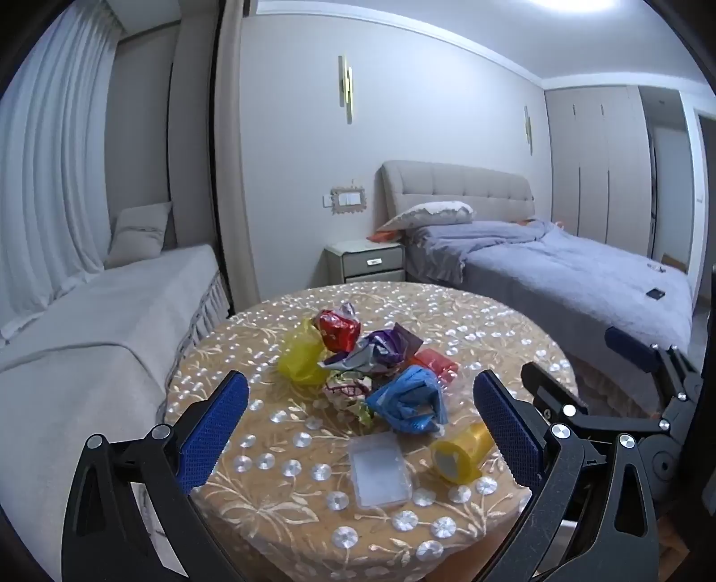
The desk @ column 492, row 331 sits 0.53 m from the camera.
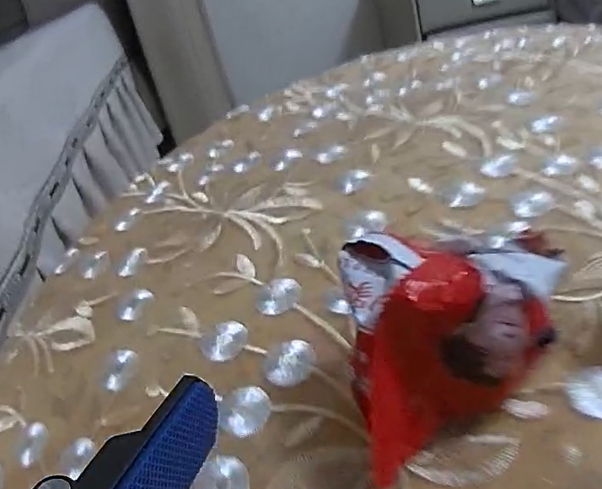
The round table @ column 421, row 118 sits 0.37 m from the camera.
